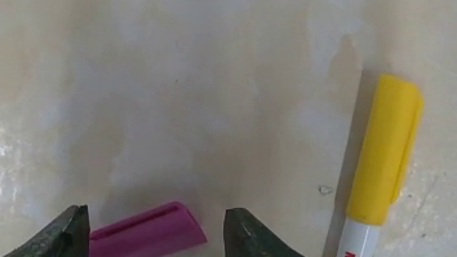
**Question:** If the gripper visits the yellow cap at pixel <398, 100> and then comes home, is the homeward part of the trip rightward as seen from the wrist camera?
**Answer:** no

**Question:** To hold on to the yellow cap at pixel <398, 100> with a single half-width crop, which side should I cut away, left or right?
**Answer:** left

